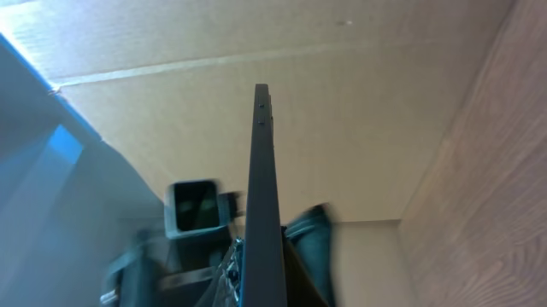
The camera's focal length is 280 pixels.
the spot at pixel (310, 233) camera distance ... 0.18 m
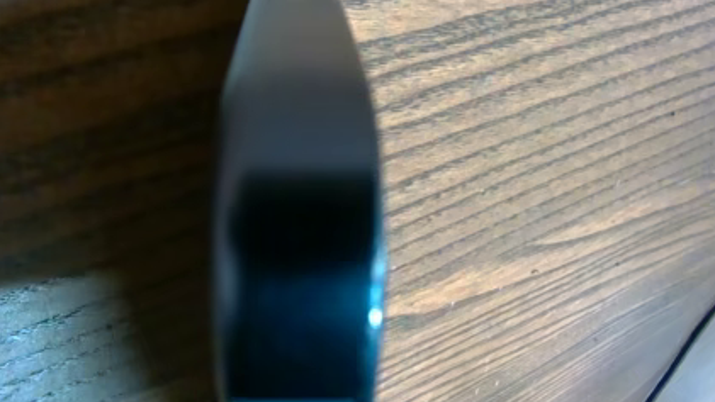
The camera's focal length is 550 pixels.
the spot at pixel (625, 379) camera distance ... 0.35 m
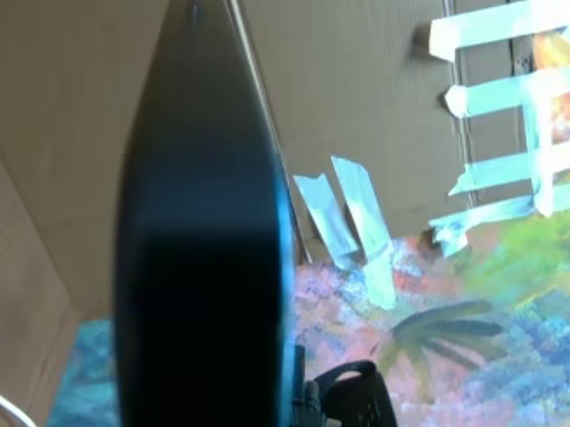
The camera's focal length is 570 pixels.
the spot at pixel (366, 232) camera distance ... 1.04 m
